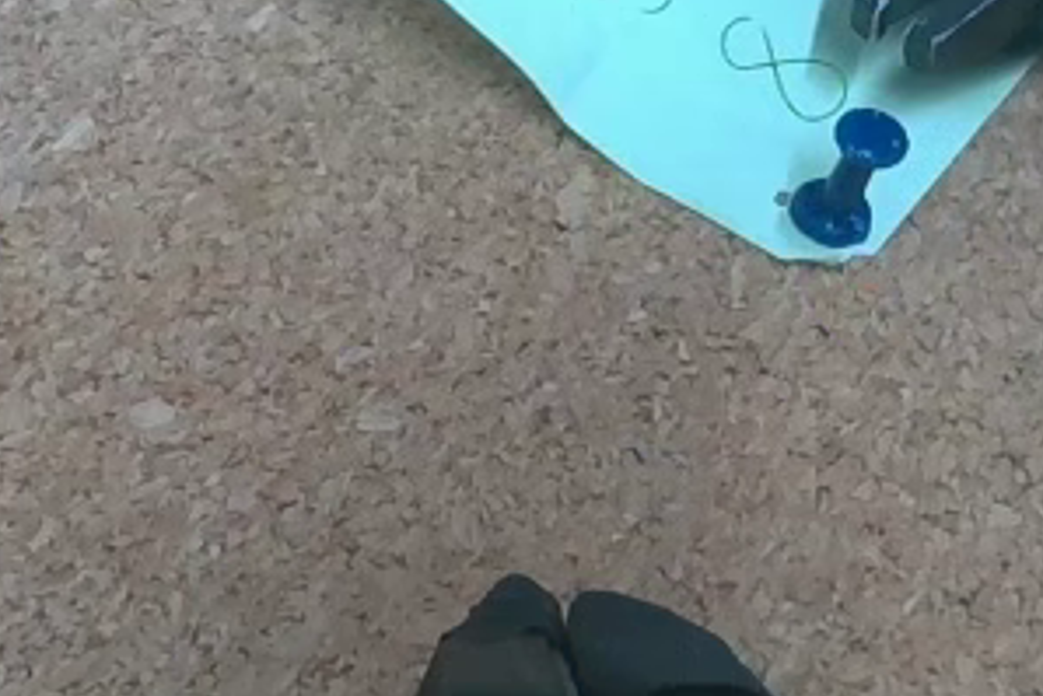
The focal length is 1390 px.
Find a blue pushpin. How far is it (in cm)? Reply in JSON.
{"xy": [827, 208], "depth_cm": 13.2}
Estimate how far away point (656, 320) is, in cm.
12.6
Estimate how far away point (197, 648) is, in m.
0.105
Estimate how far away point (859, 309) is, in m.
0.128
